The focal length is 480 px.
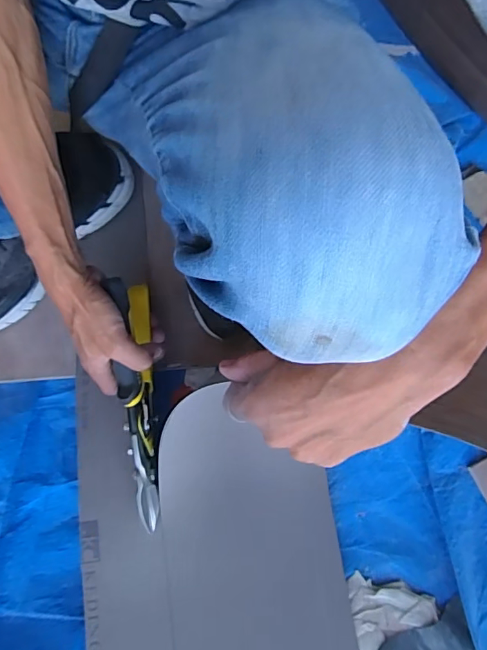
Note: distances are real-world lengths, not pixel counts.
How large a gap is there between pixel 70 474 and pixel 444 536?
39.8 centimetres

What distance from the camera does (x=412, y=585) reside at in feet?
1.636

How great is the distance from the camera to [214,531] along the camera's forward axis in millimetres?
498

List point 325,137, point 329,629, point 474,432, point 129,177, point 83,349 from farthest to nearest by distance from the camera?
1. point 129,177
2. point 329,629
3. point 83,349
4. point 474,432
5. point 325,137

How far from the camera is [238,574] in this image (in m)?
0.495

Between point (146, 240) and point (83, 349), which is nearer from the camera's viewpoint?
point (83, 349)

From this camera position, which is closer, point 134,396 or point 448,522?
point 134,396

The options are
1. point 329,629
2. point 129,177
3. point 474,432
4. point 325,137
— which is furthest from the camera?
point 129,177

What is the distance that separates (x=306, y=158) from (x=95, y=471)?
17.34 inches

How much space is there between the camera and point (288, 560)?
0.498 meters

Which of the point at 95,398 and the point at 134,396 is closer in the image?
the point at 134,396

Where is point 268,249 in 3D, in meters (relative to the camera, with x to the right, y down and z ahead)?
(0.008, -0.024, 0.156)

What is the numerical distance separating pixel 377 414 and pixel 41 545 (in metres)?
0.422

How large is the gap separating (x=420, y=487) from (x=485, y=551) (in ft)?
0.281

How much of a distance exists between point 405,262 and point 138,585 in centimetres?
45.0

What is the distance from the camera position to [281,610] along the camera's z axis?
0.489 metres

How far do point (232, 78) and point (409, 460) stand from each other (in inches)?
17.78

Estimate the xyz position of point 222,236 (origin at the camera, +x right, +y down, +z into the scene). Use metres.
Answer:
(-0.007, -0.031, 0.167)

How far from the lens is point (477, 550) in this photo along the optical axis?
49.3 centimetres

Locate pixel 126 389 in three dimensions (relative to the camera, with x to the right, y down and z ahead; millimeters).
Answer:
(-107, 59, 442)

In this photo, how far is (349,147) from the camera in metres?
0.151

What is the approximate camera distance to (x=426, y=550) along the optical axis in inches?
19.97

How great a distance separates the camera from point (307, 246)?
6.02 inches
